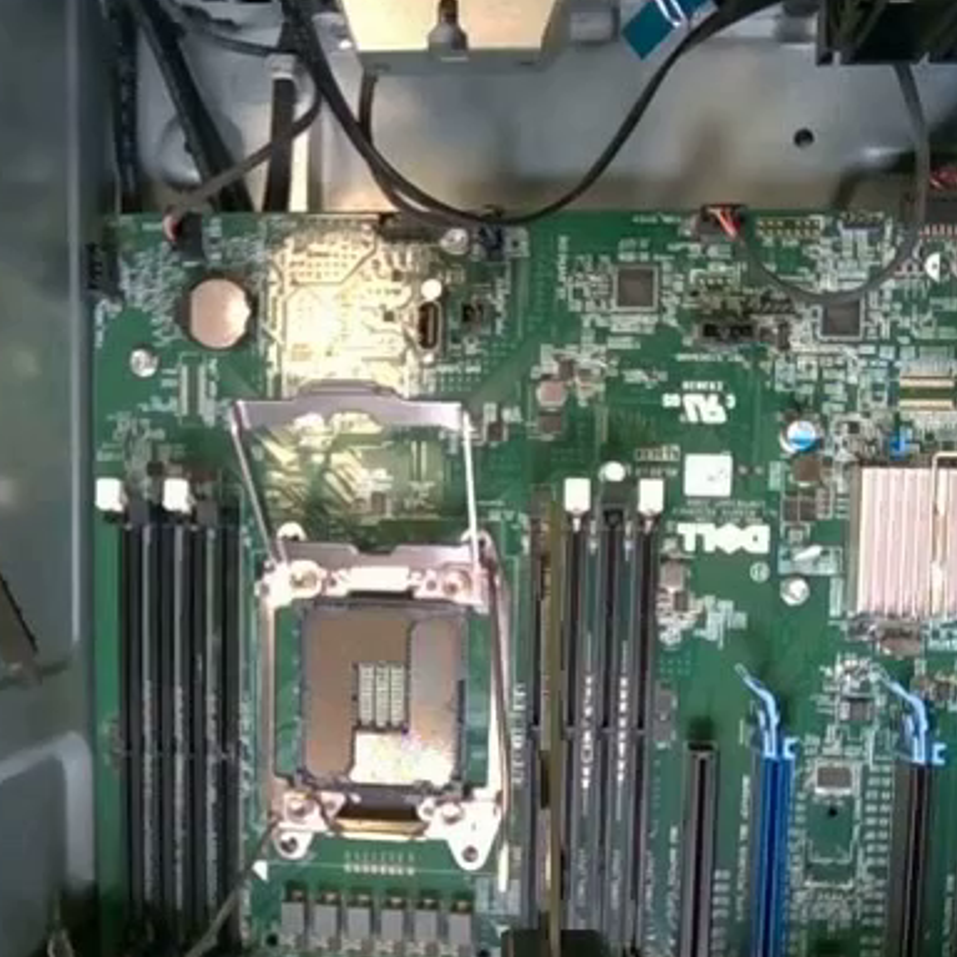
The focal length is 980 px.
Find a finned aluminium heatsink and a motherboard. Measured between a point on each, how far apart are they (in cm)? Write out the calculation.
Finned aluminium heatsink: at (925, 557), depth ≈ 27.2 cm
Motherboard: at (499, 424), depth ≈ 29.1 cm
Offset in the image plane ≈ 12.5 cm
Depth offset = 29.1 - 27.2 = 1.9 cm
Distance = sqrt(offset in the image plane^2 + depth offset^2) = sqrt(12.5^2 + 1.9^2) = 12.6 cm
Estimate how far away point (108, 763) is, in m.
0.308
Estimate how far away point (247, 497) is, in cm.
30.0
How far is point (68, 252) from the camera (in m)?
0.288
